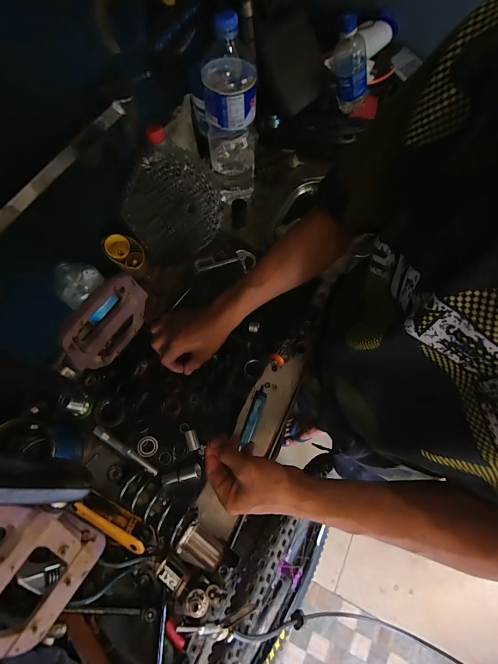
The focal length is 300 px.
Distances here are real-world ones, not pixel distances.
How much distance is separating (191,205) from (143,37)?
9.13 inches

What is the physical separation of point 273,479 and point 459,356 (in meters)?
0.234

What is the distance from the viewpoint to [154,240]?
56.9cm

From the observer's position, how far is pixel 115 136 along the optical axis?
46.1 cm

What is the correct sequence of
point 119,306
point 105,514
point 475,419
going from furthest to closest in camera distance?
point 105,514
point 119,306
point 475,419

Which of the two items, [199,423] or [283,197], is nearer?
[199,423]

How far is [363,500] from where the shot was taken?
34.8 centimetres

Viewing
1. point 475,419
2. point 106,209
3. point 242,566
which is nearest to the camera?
point 475,419

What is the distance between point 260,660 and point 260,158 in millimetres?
1385

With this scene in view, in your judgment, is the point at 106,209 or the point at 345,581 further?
the point at 345,581

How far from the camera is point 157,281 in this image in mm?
614

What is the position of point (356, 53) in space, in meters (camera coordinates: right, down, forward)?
(0.211, -0.549, 0.597)

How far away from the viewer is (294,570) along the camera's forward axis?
850mm

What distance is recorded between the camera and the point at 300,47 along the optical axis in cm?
70.9

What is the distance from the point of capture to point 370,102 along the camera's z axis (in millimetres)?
695

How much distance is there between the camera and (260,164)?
2.338ft

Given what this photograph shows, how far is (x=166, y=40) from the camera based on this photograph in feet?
1.508

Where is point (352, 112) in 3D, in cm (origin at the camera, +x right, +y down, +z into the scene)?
(23.8, -50.7, 70.1)

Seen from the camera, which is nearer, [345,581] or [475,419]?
[475,419]

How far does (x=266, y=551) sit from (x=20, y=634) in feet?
1.911

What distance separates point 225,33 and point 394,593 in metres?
1.704

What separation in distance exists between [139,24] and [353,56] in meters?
0.425

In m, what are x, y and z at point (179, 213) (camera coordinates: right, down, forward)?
(-0.129, -0.219, 0.561)
